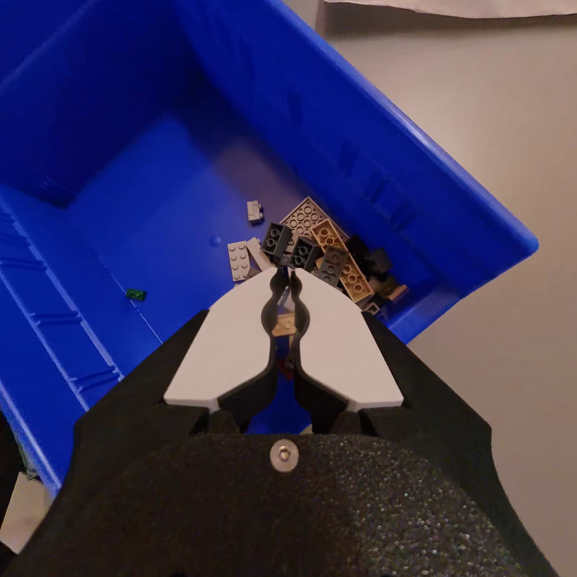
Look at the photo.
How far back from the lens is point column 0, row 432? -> Point column 0, row 432 appears at a camera distance of 19.8 cm.
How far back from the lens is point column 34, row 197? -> Point column 34, row 197 appears at a camera distance of 20.9 cm.
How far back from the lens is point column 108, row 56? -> Point column 108, row 56 appears at a camera distance of 17.6 cm.
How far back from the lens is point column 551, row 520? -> Point column 551, row 520 appears at a camera distance of 16.6 cm.
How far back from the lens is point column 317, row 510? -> Point column 317, row 510 appears at a camera distance of 4.2 cm.
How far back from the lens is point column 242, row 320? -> Point column 242, row 320 appears at a camera distance of 8.9 cm.
